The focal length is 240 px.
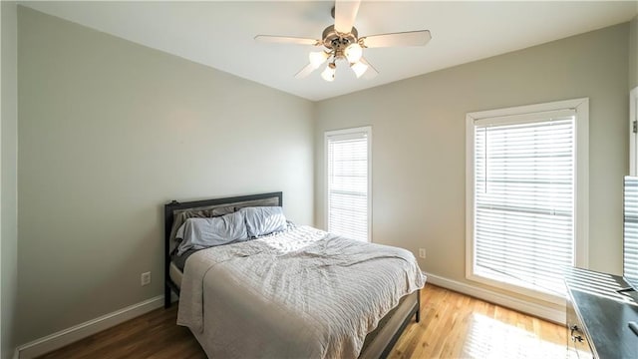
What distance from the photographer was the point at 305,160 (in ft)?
13.2

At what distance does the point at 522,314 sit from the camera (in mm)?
2326

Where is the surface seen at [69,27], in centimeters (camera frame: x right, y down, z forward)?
(-200, -122, 192)

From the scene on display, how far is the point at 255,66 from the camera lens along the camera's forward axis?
275 cm

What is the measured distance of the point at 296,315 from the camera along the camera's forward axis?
127 cm

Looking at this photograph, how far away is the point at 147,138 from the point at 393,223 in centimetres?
302

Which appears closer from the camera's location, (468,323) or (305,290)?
(305,290)

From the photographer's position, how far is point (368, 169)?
3508 millimetres

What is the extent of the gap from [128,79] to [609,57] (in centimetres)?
417

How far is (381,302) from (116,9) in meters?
2.87

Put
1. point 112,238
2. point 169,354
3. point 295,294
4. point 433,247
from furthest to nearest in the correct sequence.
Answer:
point 433,247
point 112,238
point 169,354
point 295,294

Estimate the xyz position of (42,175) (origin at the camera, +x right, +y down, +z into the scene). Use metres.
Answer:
(-2.09, -0.03, 1.81)

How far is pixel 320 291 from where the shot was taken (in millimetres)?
1505

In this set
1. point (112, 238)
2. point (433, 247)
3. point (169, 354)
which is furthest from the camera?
point (433, 247)

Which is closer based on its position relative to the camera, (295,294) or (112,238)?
(295,294)

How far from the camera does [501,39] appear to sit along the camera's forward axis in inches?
85.3

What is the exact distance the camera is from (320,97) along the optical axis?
3912 millimetres

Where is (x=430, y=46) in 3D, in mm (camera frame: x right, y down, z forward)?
(1068, -1279, 2297)

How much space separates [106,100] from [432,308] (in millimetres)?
3640

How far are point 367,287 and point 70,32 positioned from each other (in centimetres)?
301

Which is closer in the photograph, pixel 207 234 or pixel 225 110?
pixel 207 234

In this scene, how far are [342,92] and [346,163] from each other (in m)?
1.09

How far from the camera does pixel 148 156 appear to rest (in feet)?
7.66
